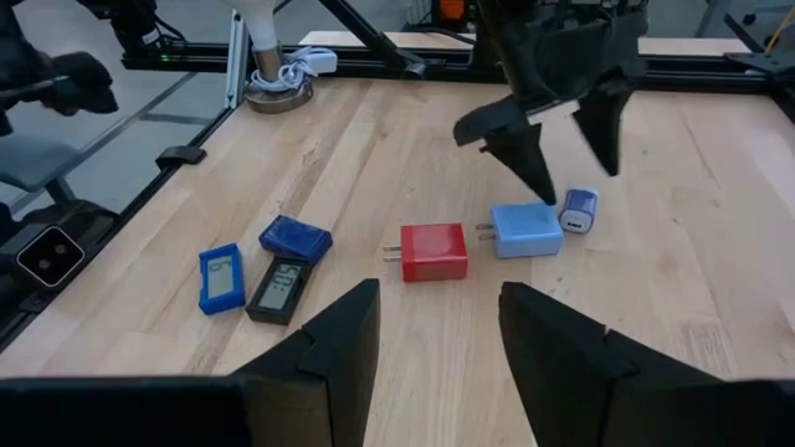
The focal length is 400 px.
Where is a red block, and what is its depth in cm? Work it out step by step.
Location: (431, 242)
Opposite edges: (401, 254), (465, 250)
Apparent size = √((465 − 401)² + (254 − 250)²) = 64 px
Physical size ≈ 5.4 cm
Depth = focal length × physical size ÷ apparent size = 400 × 5.4 ÷ 64 = 33.8 cm
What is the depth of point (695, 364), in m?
0.283
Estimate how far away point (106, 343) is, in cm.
32.7
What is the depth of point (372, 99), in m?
0.580
